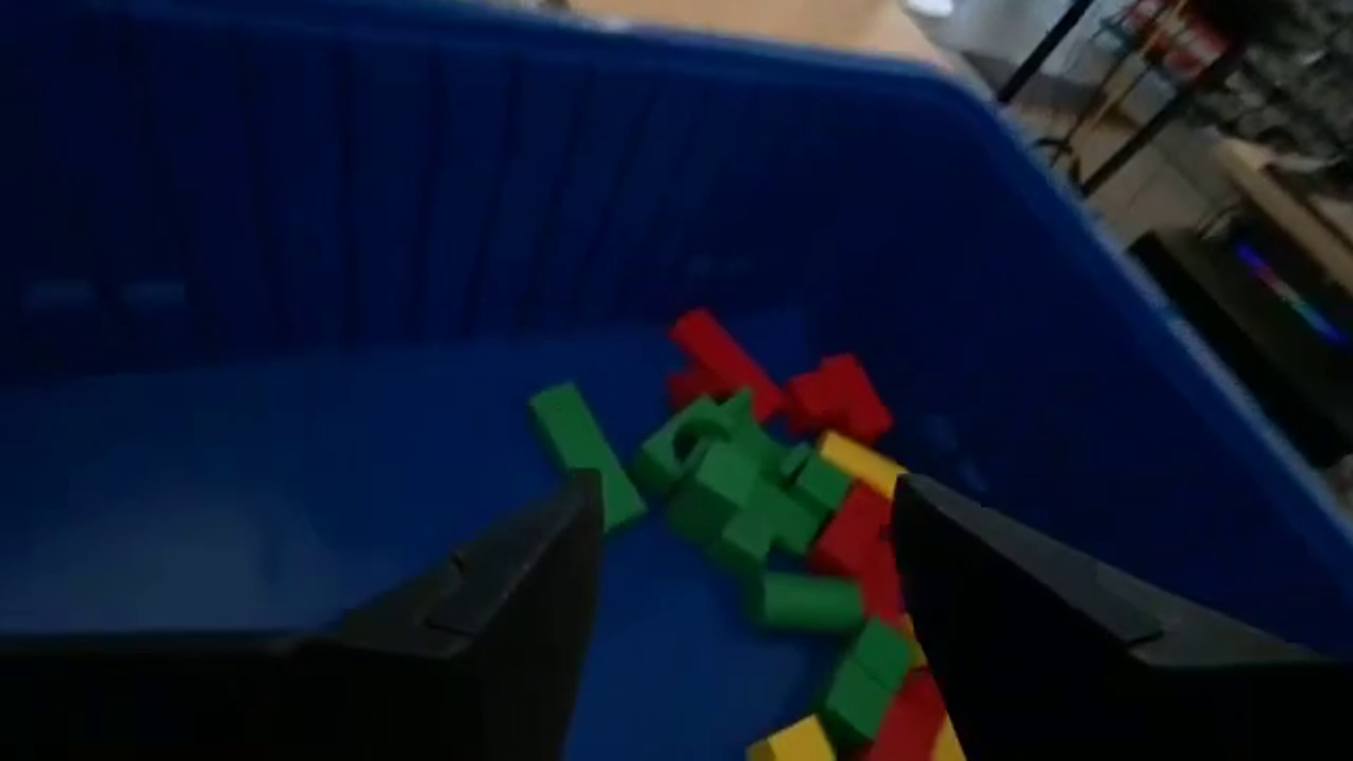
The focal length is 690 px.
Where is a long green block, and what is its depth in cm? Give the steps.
Location: (814, 603)
Edges: (748, 597), (864, 608)
Apparent size = √((864 − 748)² + (608 − 597)²) = 117 px
Actual size ≈ 6.6 cm
Distance = focal length × actual size ÷ apparent size = 690 × 6.6 ÷ 117 = 38.9 cm
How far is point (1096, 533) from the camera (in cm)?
35.7
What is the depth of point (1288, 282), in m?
1.63
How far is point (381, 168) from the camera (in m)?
0.29
